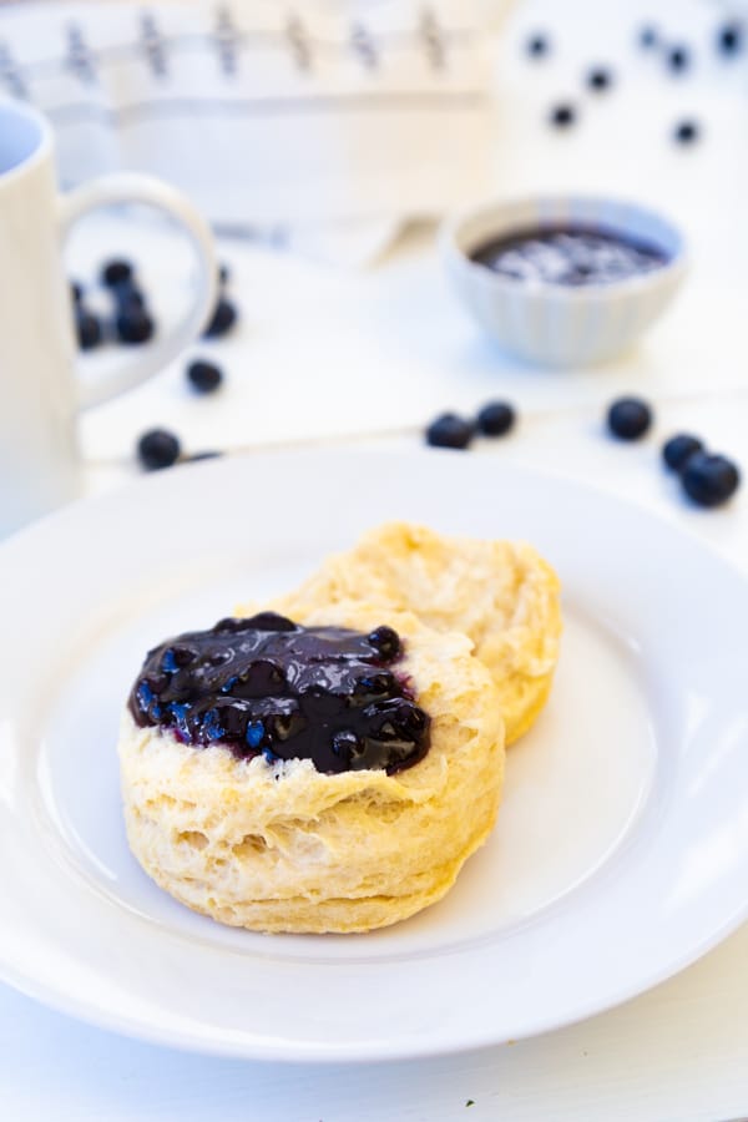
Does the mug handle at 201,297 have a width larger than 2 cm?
Yes.

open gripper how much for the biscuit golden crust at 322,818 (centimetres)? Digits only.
7

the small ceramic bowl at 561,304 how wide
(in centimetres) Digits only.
8

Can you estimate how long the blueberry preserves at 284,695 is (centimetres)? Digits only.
6

